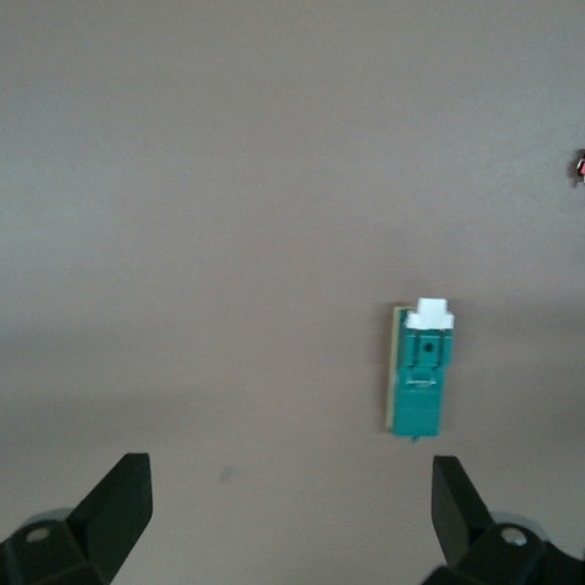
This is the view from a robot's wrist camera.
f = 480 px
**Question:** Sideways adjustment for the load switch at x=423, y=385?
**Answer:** 103 mm right

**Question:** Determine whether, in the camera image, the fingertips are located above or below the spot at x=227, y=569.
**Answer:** above

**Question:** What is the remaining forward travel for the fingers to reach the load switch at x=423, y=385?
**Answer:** 267 mm

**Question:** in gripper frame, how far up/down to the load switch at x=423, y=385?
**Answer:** 38 mm down

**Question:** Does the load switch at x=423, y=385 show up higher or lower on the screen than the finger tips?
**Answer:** higher

